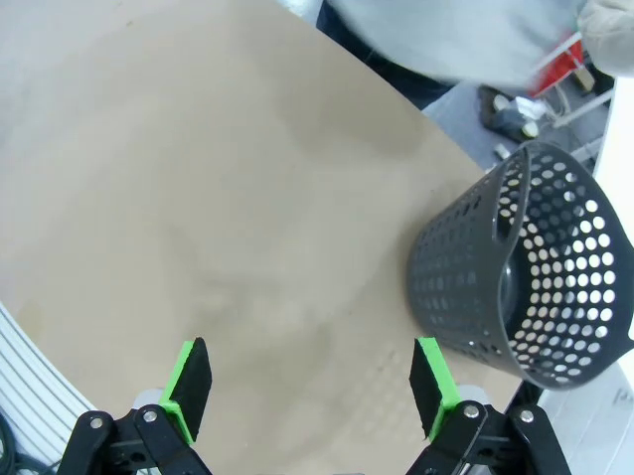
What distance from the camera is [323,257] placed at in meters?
0.442

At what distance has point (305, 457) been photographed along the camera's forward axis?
393 millimetres

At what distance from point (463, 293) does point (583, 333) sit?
227 mm

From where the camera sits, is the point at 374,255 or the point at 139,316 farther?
the point at 374,255

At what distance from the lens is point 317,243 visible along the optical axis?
44.3cm

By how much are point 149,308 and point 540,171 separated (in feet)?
1.589

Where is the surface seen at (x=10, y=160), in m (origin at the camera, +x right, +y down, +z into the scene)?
(-0.426, -0.112, 0.363)

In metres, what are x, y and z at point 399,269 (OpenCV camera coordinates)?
(0.108, 0.042, 0.462)

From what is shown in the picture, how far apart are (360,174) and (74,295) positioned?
39.6cm

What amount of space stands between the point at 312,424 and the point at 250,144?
35.9cm

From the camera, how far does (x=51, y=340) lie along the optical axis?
34.4cm

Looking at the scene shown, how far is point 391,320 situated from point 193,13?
0.537 meters

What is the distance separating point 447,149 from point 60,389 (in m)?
0.682

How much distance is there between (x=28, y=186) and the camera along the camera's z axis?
366mm

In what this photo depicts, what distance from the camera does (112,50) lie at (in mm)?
424

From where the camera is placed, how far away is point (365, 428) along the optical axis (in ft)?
1.366

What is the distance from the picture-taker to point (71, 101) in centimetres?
39.8

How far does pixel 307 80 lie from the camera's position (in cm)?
48.1

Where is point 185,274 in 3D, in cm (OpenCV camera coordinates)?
(-15.3, 4.3, 40.0)

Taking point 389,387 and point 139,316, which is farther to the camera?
point 389,387

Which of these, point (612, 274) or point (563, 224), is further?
point (563, 224)
